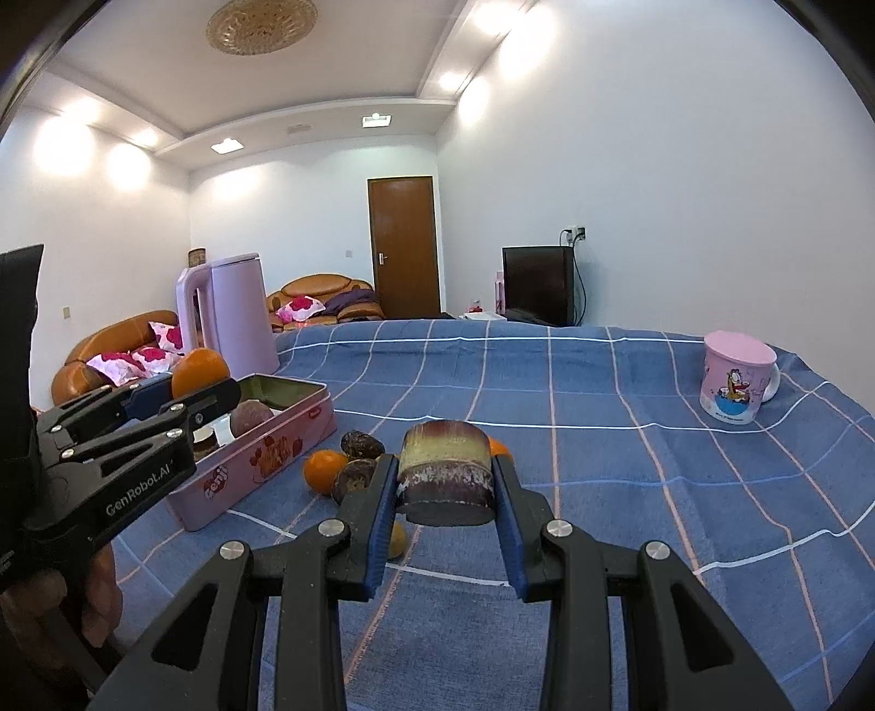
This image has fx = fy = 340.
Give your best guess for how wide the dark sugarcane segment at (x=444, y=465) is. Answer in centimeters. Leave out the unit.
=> 2.9
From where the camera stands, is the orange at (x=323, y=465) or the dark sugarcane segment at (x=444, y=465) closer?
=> dark sugarcane segment
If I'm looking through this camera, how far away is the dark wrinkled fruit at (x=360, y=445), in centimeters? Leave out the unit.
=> 26.1
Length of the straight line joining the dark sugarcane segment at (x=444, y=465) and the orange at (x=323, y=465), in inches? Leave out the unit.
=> 6.6
